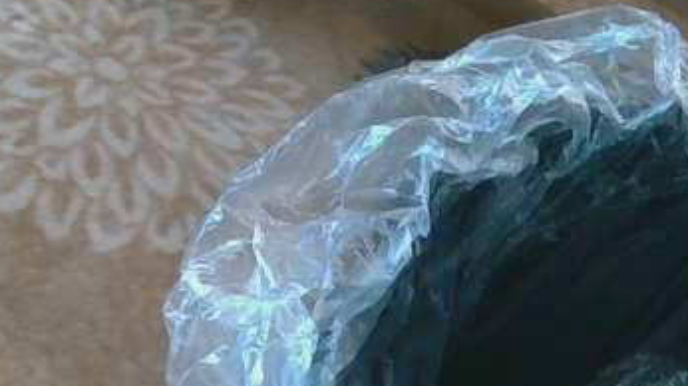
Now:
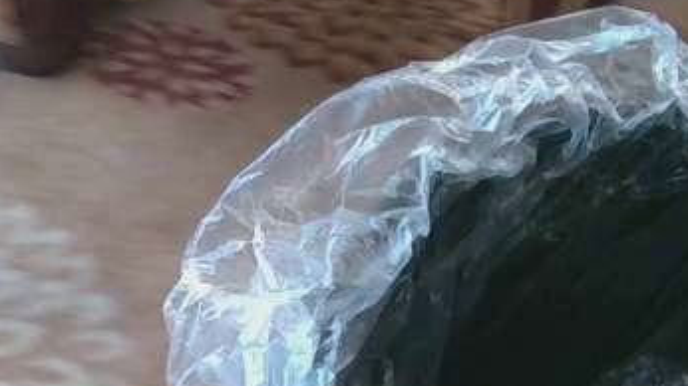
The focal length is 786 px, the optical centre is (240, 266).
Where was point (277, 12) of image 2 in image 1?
out of view
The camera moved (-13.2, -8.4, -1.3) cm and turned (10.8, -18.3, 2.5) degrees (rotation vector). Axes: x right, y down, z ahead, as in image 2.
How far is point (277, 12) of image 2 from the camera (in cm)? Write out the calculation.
Match in image 1: out of view, so can't triangulate
Estimated depth ~ 118.1 cm
